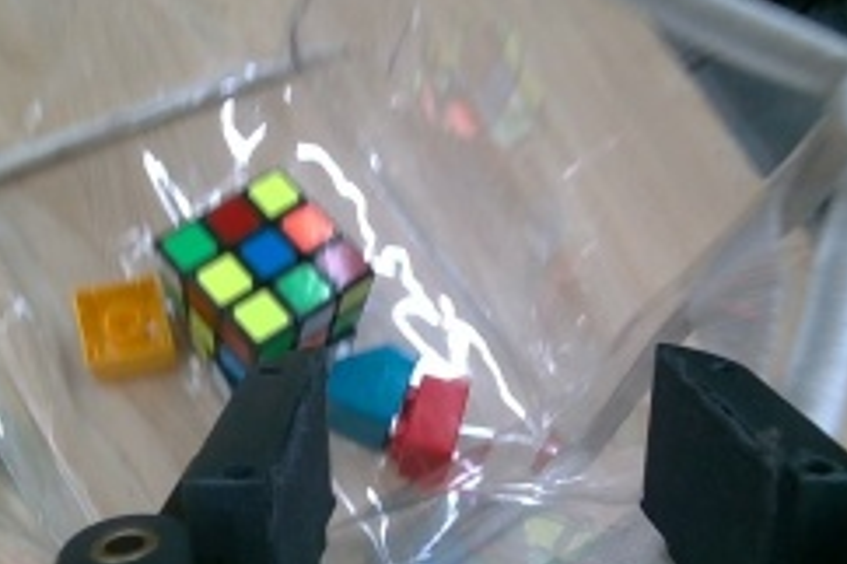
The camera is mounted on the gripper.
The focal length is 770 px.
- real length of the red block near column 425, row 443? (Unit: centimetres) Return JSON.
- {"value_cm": 4.0}
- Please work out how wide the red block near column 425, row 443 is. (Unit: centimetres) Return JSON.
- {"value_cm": 2.1}
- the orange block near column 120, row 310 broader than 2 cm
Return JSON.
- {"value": true}
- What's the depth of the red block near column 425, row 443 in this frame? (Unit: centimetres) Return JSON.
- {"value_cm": 27.7}
